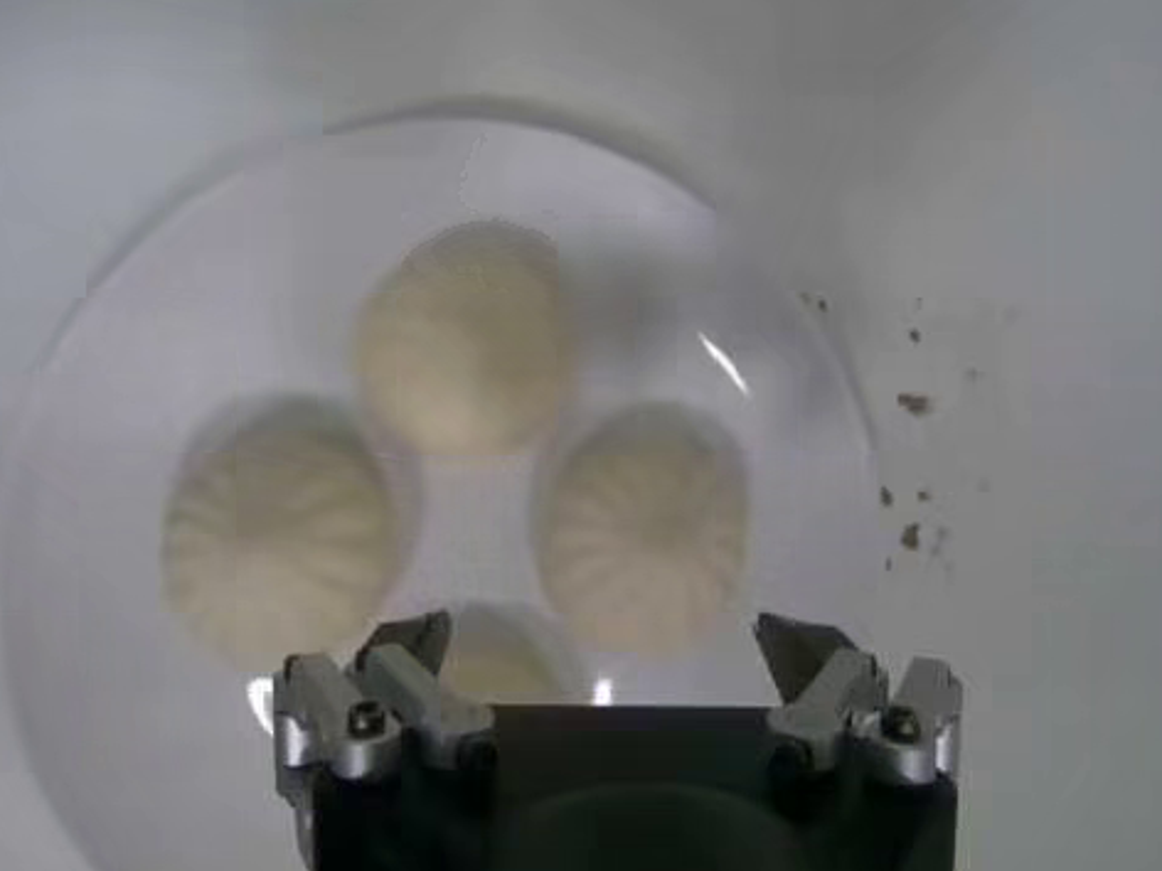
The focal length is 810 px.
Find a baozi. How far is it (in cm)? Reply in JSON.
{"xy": [464, 340], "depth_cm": 30.3}
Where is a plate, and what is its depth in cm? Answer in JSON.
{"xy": [144, 330], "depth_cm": 27.6}
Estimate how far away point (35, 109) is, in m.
0.295
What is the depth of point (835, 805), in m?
0.138
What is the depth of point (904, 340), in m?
0.334
